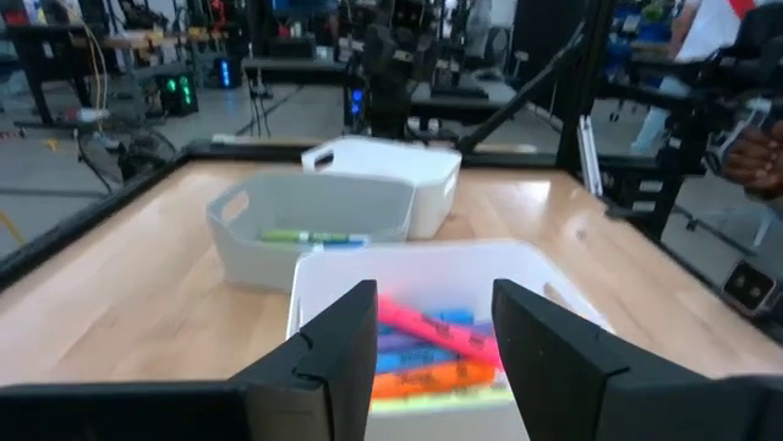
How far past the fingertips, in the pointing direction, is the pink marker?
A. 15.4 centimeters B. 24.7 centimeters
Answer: A. 15.4 centimeters
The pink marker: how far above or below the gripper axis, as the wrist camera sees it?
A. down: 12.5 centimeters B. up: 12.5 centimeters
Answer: A. down: 12.5 centimeters
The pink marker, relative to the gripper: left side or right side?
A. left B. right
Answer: B. right
